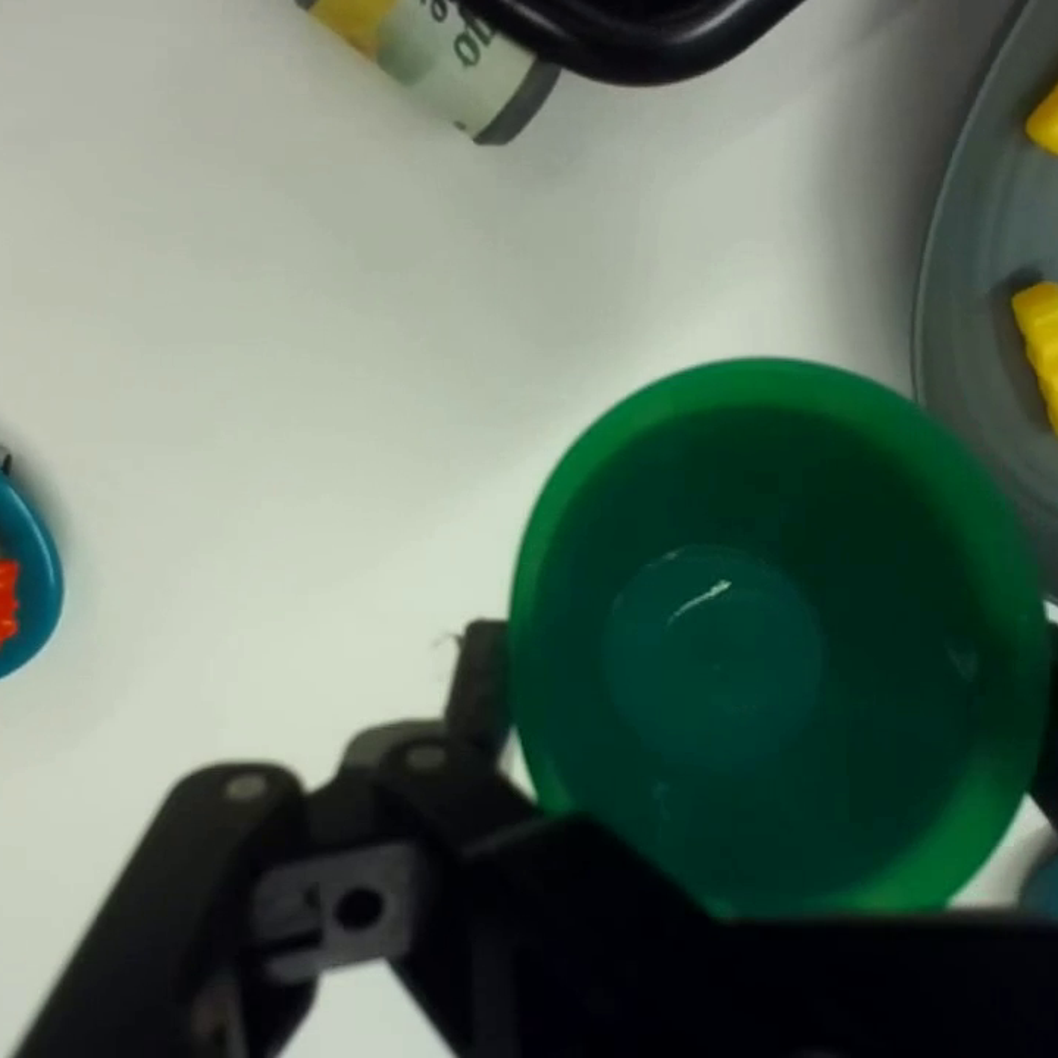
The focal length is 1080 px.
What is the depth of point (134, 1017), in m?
0.08
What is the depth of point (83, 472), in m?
0.29
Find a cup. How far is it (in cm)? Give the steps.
Pixel: (779, 822)
Endpoints: (510, 638), (1049, 638)
Span in the image = 1049 - 510 = 539 px
Real span: about 7.5 cm
Depth = focal length * real span / span in the image = 1080 * 7.5 / 539 = 15.0 cm
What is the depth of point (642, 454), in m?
0.16
